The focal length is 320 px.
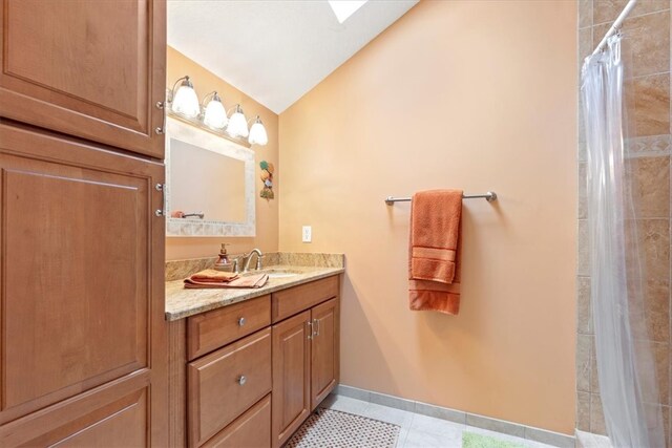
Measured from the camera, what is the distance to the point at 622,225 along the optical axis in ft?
4.59

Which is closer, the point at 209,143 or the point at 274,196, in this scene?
the point at 209,143

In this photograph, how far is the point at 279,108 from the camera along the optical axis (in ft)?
7.77

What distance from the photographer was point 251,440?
1.31m

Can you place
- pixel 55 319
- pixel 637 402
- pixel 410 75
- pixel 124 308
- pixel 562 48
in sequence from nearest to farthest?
pixel 55 319 → pixel 124 308 → pixel 637 402 → pixel 562 48 → pixel 410 75

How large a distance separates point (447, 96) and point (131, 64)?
1.67 m

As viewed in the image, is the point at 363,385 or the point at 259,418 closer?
the point at 259,418

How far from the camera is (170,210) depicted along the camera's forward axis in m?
1.62

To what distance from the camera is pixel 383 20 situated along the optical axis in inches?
80.4

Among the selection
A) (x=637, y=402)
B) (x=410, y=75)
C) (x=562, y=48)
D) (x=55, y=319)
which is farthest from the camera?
(x=410, y=75)

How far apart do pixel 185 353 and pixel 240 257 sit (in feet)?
3.32

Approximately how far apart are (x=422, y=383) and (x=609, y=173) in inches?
59.3

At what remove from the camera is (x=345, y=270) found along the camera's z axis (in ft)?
7.24

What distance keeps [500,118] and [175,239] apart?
6.21ft

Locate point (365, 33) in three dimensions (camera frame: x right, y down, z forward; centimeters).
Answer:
(19, -124, 207)

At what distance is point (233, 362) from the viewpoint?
47.8 inches

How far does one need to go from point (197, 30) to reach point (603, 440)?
2.87 metres

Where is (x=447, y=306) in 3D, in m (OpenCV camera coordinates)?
(0.64, 0.48, 1.84)

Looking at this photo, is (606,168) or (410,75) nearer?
(606,168)

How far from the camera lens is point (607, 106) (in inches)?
56.9

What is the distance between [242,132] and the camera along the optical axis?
6.51 ft

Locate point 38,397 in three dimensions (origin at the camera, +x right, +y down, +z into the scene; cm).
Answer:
(-65, 38, 70)

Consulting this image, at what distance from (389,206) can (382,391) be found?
3.99 feet
